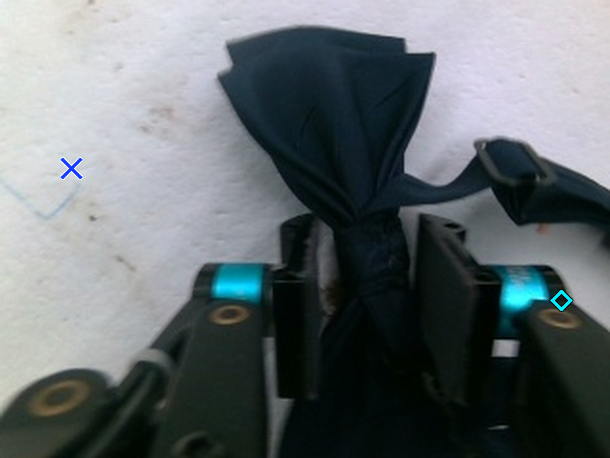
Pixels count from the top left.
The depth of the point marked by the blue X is 0.120m.
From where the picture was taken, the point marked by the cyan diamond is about 0.070m away.
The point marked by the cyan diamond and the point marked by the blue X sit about 0.125m from each other.
